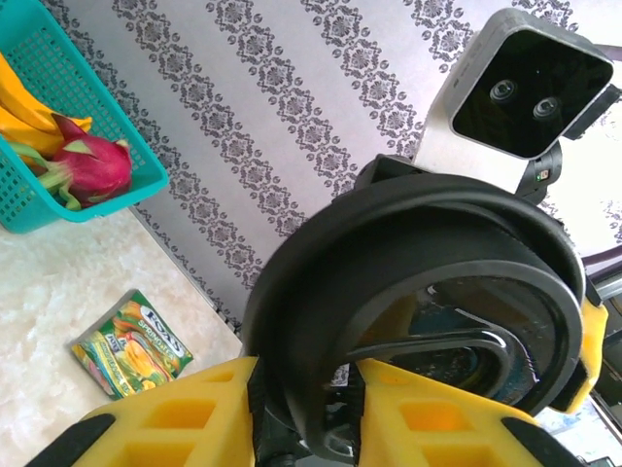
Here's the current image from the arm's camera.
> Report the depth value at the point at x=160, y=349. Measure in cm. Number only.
53.5
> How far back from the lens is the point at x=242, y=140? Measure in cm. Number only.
70.4
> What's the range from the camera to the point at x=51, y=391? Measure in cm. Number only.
40.8
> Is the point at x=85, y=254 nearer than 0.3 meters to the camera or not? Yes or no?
No
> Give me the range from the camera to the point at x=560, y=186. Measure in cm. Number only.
63.7
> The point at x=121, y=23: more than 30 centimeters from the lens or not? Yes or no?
Yes
